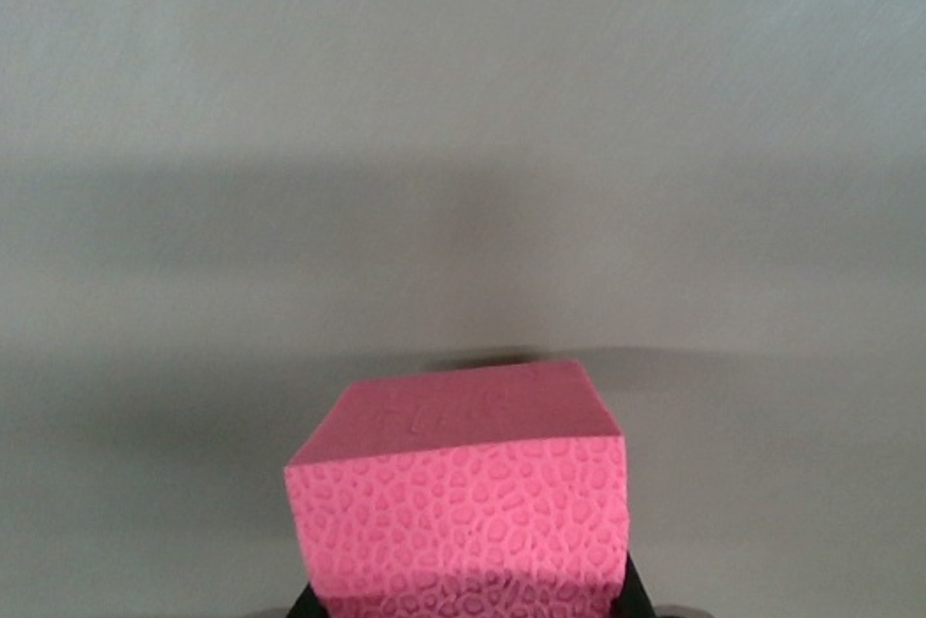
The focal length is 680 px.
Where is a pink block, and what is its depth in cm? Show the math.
Location: (460, 497)
Edge pixels: (309, 573), (626, 543)
Apparent span = √((626 - 309)² + (573 - 543)²) = 318 px
Real span ≈ 5.7 cm
Depth = focal length · real span / apparent span = 680 · 5.7 / 318 = 12.2 cm
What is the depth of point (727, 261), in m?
0.192
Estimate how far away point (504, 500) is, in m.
0.119
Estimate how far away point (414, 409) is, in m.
0.143
